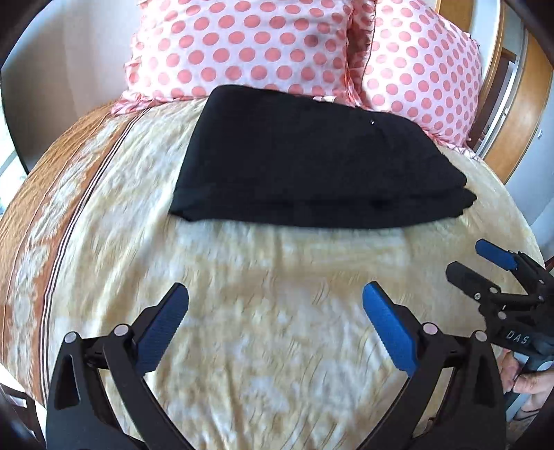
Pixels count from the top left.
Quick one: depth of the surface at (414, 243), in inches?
Approx. 6.9 inches.
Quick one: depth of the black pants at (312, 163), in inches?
Approx. 7.4 inches.
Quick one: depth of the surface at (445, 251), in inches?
Approx. 6.8 inches.
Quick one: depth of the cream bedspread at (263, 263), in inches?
Approx. 5.8 inches.
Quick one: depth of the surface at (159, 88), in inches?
Approx. 11.7 inches.
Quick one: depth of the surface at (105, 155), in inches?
Approx. 8.1 inches.
